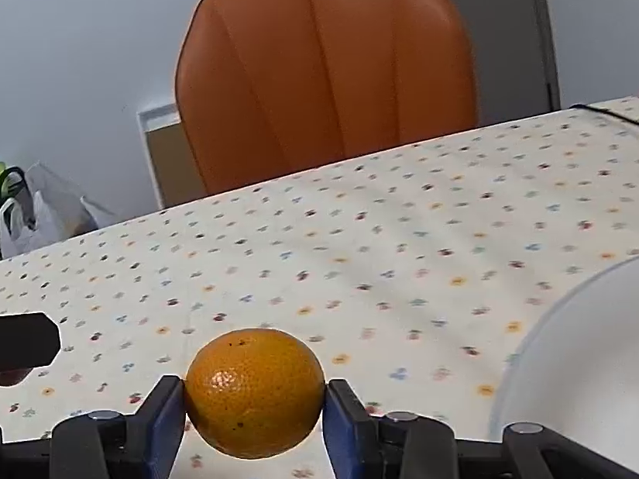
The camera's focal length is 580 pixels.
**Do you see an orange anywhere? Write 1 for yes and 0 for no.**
1

